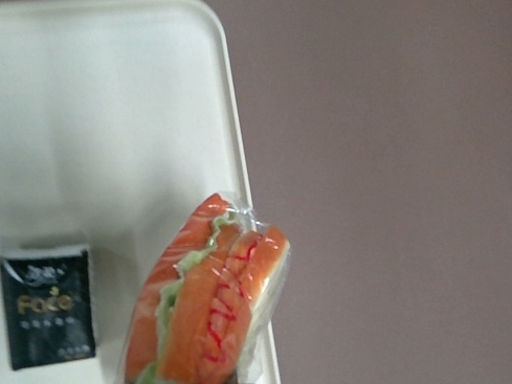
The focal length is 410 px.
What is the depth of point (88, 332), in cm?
25.8
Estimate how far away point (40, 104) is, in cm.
27.2
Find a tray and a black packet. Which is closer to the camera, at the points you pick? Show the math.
Tray: at (68, 118), depth ≈ 27.7 cm
Black packet: at (44, 280), depth ≈ 25.0 cm
Comparison: 25.0 < 27.7
Answer: black packet
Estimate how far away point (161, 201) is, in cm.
29.1
